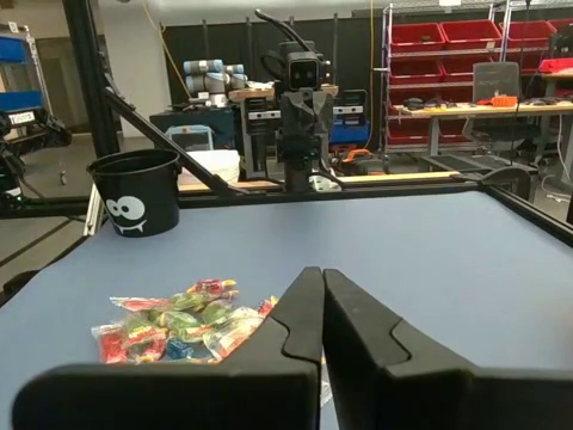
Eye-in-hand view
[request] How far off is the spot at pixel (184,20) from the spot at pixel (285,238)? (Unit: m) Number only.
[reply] 3.849
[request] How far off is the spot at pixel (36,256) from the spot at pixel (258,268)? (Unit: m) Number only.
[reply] 2.801
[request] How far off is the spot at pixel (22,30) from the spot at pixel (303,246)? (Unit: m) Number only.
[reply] 4.693
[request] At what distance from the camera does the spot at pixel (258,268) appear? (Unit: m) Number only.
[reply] 0.512
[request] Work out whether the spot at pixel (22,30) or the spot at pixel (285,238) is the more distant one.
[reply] spot at pixel (22,30)
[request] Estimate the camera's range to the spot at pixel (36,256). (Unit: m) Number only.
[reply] 2.709
